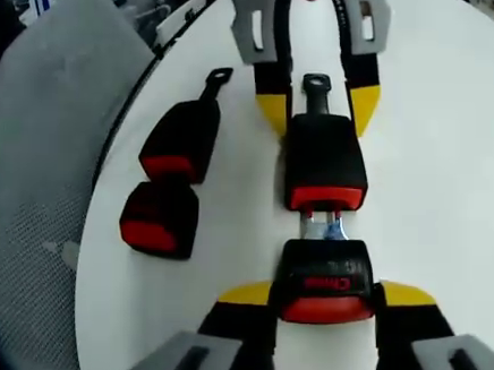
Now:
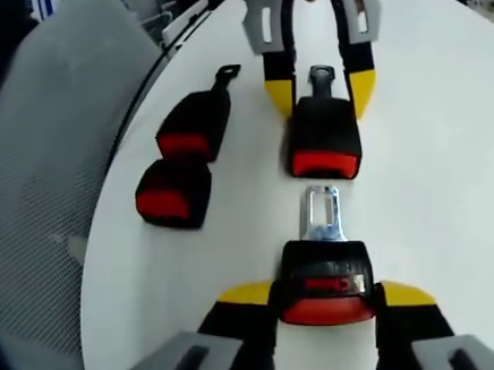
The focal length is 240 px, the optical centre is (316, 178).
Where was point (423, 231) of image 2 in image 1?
[422, 261]
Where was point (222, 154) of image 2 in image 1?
[210, 174]
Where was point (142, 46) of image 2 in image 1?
[132, 48]
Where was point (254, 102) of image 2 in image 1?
[245, 114]
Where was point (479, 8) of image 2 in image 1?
[481, 5]
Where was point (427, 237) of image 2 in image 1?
[426, 267]
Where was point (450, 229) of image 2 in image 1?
[450, 257]
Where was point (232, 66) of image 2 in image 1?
[224, 69]
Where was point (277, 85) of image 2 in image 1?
[269, 99]
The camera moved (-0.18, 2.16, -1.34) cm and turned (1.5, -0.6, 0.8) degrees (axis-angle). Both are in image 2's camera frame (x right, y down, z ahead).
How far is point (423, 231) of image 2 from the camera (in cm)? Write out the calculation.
Same point in image 1: (422, 261)
Lens distortion: too large to triangulate
Depth ≈ 15.7 cm
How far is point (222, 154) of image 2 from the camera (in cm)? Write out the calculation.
Same point in image 1: (210, 174)
Lens distortion: too large to triangulate
Depth ≈ 18.5 cm
